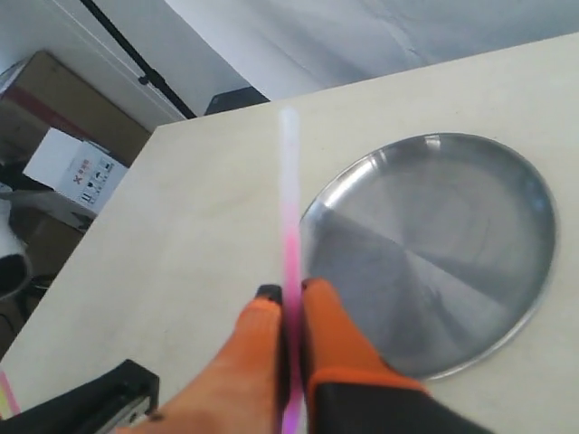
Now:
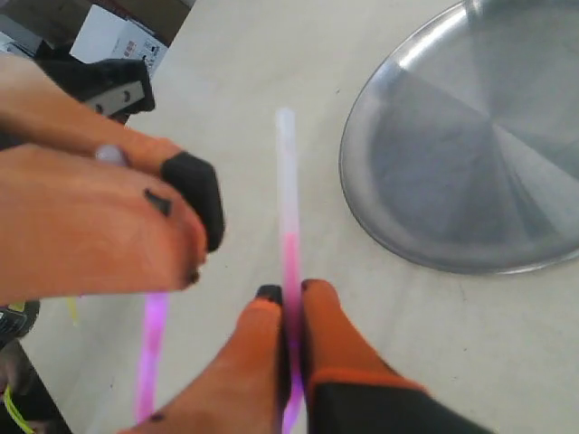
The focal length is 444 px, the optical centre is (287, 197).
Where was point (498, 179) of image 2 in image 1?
[417, 296]
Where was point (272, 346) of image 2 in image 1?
on the gripper
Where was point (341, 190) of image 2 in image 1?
hidden
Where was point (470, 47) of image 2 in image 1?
[381, 188]
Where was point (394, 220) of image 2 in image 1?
hidden
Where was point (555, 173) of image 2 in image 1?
[460, 288]
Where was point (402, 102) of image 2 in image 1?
[332, 234]
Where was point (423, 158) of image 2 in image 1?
[356, 282]
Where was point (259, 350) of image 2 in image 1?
on the gripper
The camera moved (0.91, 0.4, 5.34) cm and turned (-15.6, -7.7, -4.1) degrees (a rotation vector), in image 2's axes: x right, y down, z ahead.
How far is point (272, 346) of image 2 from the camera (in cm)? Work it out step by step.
Match in image 1: it moves with the camera, so can't triangulate
Estimated depth ≈ 8.4 cm
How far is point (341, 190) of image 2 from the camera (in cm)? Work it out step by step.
Match in image 1: hidden, so can't triangulate
Estimated depth ≈ 42.6 cm
